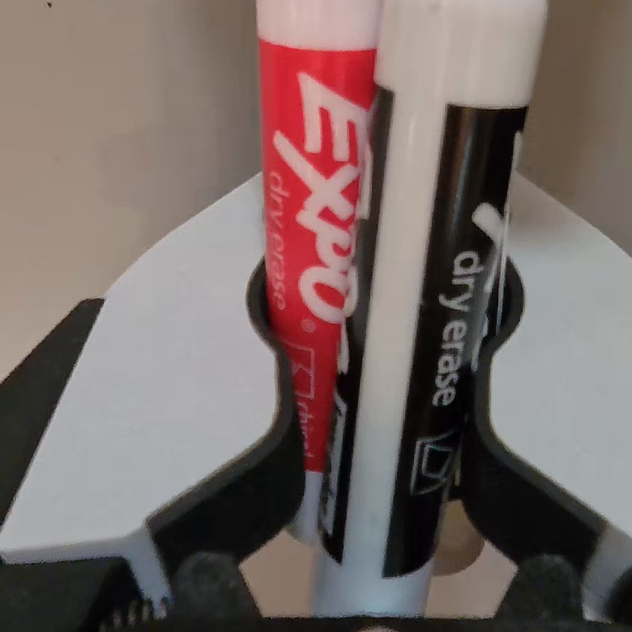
The estimated depth of the markers located at 393,88 from the camera is 2.5 inches.
The camera's distance to the spot at pixel 114,238 comes out to 6.8 inches.
Between the spot at pixel 432,557 and the spot at pixel 344,121, the more distant from the lens is the spot at pixel 432,557.
The image puts the spot at pixel 578,66 at a depth of 6.5 inches.
From the viewpoint of this photo, the spot at pixel 102,569 is 2.7 inches away.
The spot at pixel 413,544 lies at roughly 3.6 inches from the camera.
The estimated depth of the spot at pixel 150,369 from the camera is 3.4 inches.
